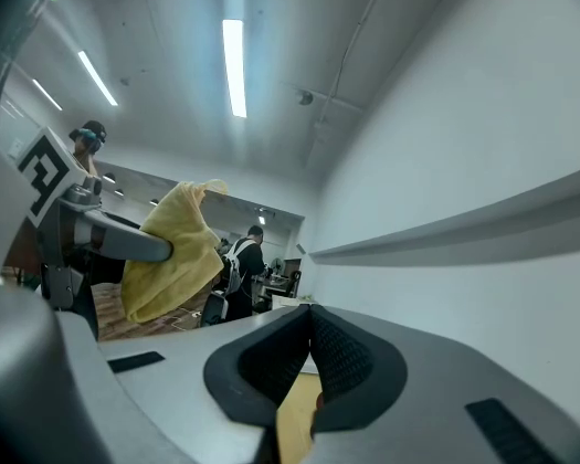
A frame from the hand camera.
Prompt: How much depth separates point column 391, row 95 from point column 331, row 133?
Options: 7.9 ft | 3.6 ft
Response: 3.6 ft

Prompt: is point column 370, row 156 closer than 2.4 ft to the camera
Options: Yes | No
Response: No

Prompt: Give the 3D distance separating point column 462, row 170 and point column 331, row 133.
Options: 6.7 ft | 3.8 ft | 2.2 ft
Response: 6.7 ft

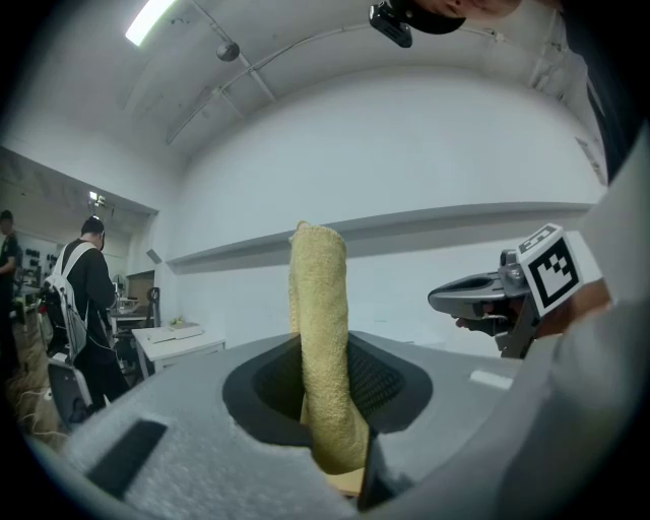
Prompt: How much depth separates point column 441, row 194 from point column 226, row 163?
Options: 2.0 ft | 3.8 ft | 6.9 ft | 1.1 ft
Response: 2.0 ft

Prompt: is point column 418, row 331 closer than 1.2 ft to the camera
Options: No | Yes
Response: No

Prompt: Give the 3D distance separating point column 418, row 331 and point column 414, row 128.
Options: 3.6 ft | 1.4 ft | 2.2 ft | 0.9 ft
Response: 3.6 ft

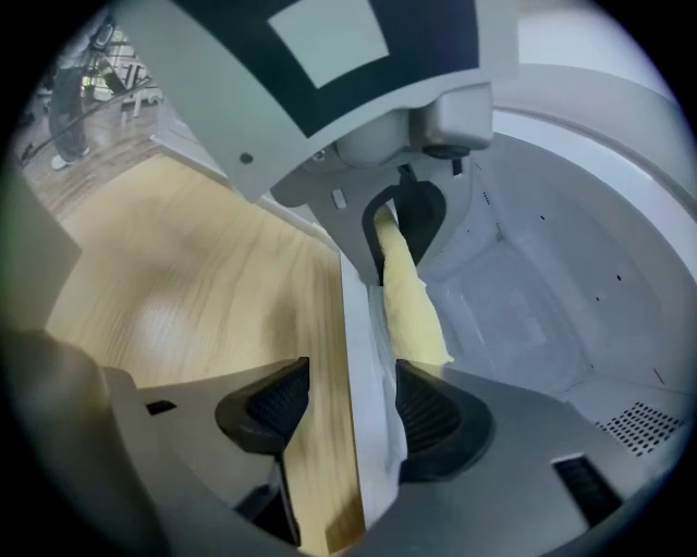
Prompt: is point column 426, row 256 closer than 0.66 ft to the camera
Options: Yes | No
Response: Yes

Prompt: Give the 3D distance separating point column 479, row 255 and point column 370, row 245.
Options: 1.0 ft | 1.8 ft
Response: 1.0 ft

